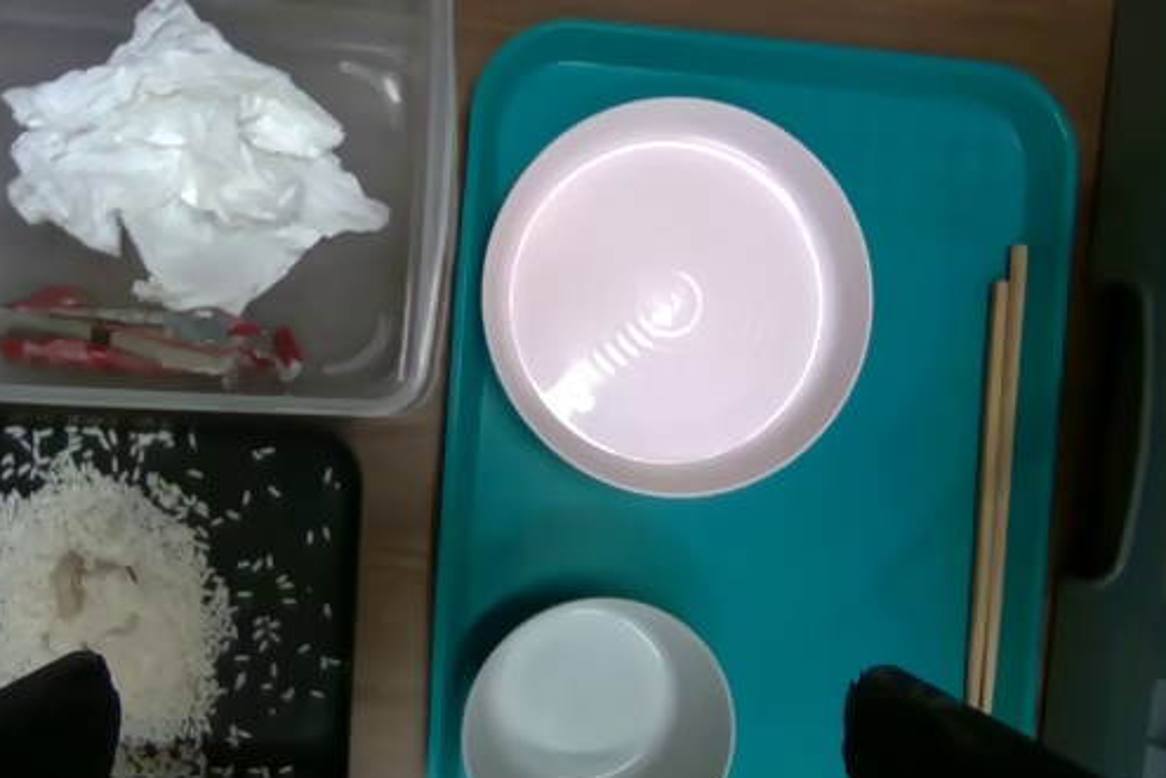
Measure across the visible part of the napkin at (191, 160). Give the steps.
Actual size ≈ 11.7 cm
Opposite edges: (72, 235), (303, 92)
Size in the image = √((303 − 72)² + (235 − 92)²) = 272 px
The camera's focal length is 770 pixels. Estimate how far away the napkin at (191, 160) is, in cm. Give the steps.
Depth = focal length × actual size / size in the image = 770 × 11.7 / 272 = 33.1 cm
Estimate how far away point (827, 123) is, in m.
0.38
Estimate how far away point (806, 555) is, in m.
0.39
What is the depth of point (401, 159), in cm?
36.5
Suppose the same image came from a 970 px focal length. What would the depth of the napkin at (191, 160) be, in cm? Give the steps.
Depth = focal length × actual size / size in the image = 970 × 11.7 / 272 = 41.7 cm
